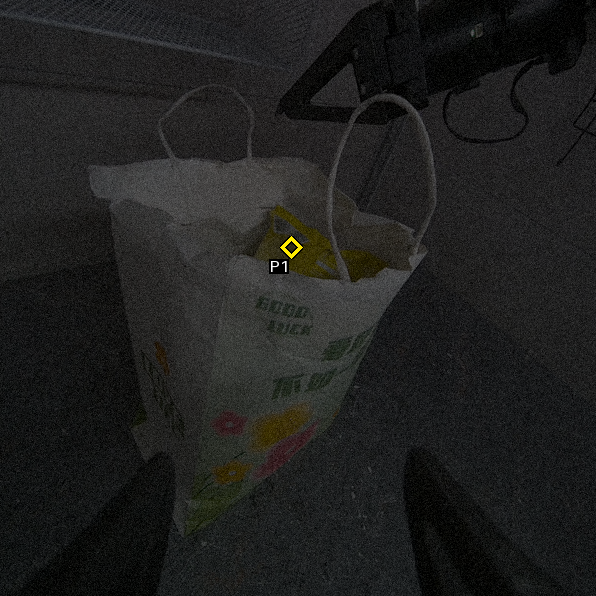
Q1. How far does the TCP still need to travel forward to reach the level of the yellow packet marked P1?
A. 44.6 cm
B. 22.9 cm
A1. B

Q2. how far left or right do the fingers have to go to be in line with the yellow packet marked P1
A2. Right by 0.5 cm.

